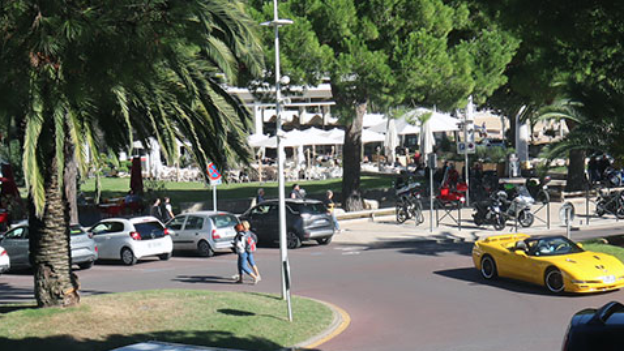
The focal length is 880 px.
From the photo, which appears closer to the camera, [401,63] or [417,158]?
[401,63]

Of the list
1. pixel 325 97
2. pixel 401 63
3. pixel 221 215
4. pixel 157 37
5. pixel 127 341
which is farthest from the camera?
pixel 325 97

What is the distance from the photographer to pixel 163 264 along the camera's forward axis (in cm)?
2657

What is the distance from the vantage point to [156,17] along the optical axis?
21.9ft

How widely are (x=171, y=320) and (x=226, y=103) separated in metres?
5.15

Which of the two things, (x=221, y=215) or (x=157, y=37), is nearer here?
(x=157, y=37)

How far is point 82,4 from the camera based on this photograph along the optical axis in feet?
20.9

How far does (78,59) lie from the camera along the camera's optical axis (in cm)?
622

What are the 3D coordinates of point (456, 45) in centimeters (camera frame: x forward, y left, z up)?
(3652, -598, 543)

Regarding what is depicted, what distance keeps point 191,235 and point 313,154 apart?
40.2 m

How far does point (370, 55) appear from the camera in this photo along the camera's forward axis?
109 feet

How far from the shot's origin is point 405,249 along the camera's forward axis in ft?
86.4

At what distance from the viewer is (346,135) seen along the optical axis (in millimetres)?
36071

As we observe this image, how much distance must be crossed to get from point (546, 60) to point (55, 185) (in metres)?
10.2

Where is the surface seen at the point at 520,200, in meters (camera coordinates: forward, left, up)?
(29.83, -6.98, -0.82)

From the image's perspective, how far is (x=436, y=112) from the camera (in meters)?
44.0

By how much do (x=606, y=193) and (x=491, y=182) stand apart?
6.16 m

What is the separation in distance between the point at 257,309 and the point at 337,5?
17682mm

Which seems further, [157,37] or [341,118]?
[341,118]

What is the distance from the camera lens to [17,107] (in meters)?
6.26

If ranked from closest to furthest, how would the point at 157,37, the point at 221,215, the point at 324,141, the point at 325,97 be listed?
the point at 157,37 < the point at 221,215 < the point at 324,141 < the point at 325,97

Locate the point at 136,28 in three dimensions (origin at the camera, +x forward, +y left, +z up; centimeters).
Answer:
(643, 130, 109)

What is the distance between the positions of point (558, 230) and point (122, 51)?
25101 mm
